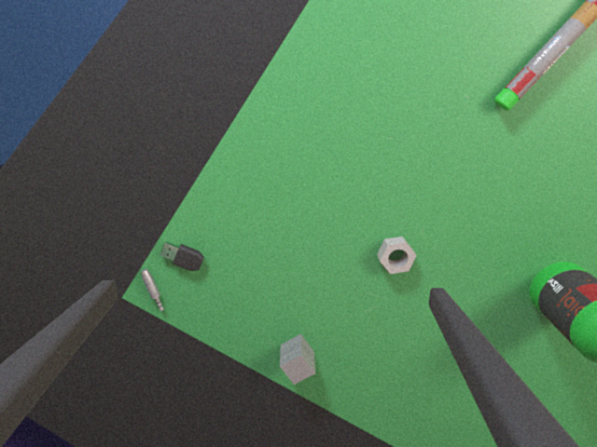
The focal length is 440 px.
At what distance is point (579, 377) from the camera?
41.9 cm

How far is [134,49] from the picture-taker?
0.316 meters

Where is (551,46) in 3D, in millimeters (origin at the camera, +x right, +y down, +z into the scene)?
(175, -123, 307)

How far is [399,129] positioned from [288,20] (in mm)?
113

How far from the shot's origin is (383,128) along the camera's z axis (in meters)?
0.336

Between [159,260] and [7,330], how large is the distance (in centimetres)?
15.8

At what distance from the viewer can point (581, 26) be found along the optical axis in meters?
0.301

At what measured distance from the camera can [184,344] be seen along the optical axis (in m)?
0.402

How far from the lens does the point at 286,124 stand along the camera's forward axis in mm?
335

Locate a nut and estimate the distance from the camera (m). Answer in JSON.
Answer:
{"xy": [400, 263], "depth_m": 0.368}

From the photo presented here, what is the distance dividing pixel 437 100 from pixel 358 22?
81mm

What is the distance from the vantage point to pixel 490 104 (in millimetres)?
331

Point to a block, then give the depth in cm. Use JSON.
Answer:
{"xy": [297, 358], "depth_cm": 37.2}

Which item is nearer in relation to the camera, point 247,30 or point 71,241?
point 247,30

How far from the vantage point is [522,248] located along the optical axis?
372 mm

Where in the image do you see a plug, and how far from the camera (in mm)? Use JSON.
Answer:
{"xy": [183, 256], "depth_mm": 362}

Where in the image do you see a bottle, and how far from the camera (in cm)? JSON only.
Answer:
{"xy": [569, 304], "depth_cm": 33.6}

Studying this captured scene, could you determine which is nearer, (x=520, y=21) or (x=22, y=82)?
(x=520, y=21)

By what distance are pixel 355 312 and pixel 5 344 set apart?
31.6cm

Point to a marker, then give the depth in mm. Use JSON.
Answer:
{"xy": [548, 55], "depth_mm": 307}

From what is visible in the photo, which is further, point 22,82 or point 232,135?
point 22,82

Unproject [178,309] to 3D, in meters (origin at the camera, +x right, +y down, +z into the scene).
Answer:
(-0.105, 0.076, 0.389)
